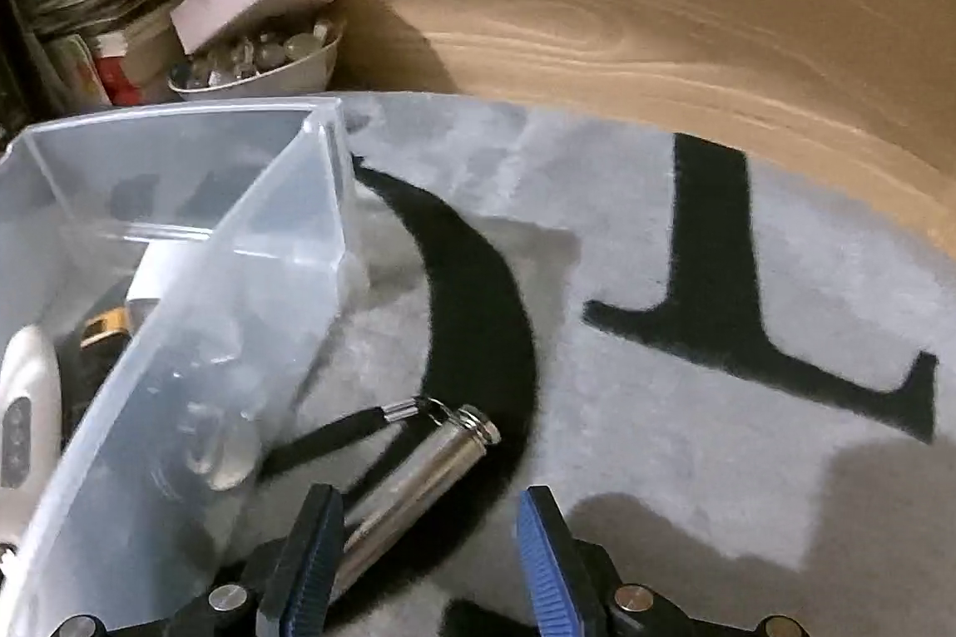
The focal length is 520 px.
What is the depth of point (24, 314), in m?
0.184
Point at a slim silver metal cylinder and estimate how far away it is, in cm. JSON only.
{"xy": [378, 521], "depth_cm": 12.9}
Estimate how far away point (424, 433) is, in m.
0.153
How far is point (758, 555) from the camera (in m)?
0.123
